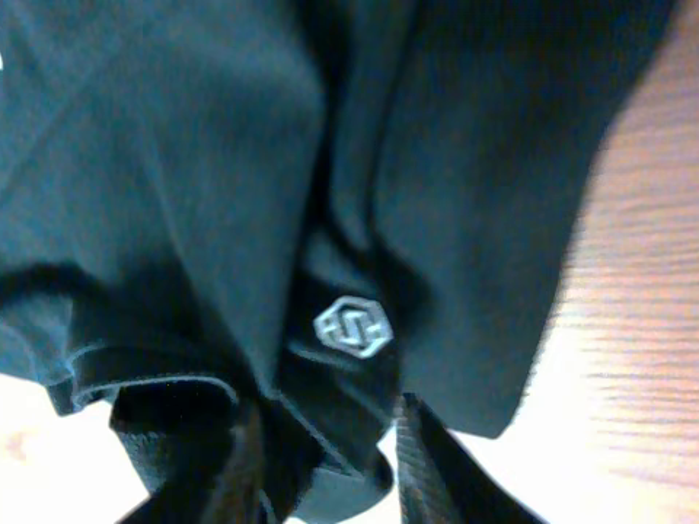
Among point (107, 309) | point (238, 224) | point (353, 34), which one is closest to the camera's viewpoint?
point (353, 34)

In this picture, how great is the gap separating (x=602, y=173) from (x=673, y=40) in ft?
0.113

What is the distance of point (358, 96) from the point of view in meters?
0.125

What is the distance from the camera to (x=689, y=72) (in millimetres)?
115

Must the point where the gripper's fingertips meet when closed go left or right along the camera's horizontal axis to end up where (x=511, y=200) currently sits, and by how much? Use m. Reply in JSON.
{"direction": "right", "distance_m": 0.051}

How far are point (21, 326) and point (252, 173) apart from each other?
13.9 centimetres

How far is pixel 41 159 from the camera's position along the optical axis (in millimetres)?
159

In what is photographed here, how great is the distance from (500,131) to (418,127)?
0.021 metres

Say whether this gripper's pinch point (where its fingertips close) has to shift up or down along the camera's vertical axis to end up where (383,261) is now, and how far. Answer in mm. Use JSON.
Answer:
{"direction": "up", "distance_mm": 35}

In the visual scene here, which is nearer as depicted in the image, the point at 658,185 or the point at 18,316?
the point at 658,185

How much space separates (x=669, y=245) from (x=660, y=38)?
0.057 m

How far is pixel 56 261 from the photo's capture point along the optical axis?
0.585 ft

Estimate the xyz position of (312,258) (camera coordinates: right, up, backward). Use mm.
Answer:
(-12, 1, -149)

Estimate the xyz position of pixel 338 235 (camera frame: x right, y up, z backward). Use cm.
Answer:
(-0.4, 0.8, -14.7)

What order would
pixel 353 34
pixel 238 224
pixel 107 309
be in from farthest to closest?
1. pixel 107 309
2. pixel 238 224
3. pixel 353 34

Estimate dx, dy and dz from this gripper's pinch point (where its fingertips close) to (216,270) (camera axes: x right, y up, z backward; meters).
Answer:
(-0.040, 0.032, -0.062)

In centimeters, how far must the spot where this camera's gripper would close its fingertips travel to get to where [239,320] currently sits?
7.2

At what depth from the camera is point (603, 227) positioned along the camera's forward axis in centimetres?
14.0

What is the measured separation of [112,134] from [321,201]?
0.236 feet

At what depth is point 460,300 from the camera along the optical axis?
0.156m

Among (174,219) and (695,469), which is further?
(695,469)

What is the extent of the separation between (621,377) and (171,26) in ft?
0.596

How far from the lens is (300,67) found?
122mm

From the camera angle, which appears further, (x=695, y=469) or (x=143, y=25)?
(x=695, y=469)

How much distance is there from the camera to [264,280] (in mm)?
151

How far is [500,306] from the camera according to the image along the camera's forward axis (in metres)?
0.157

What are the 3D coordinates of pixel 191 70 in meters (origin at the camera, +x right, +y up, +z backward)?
(-0.045, 0.055, -0.132)
